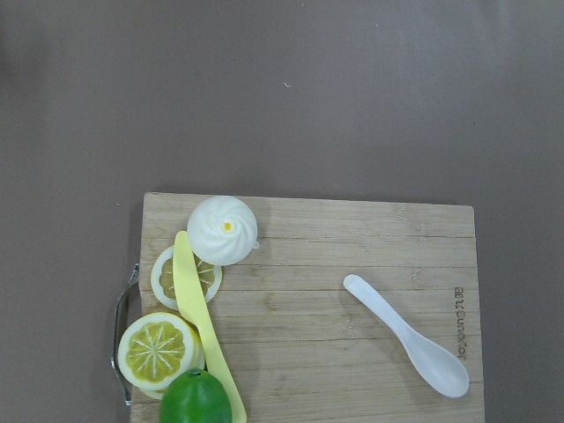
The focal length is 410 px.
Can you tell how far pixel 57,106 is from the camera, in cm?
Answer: 36.8 cm
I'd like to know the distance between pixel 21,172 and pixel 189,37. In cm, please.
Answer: 19.9 cm
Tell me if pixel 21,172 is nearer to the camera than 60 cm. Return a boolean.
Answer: true
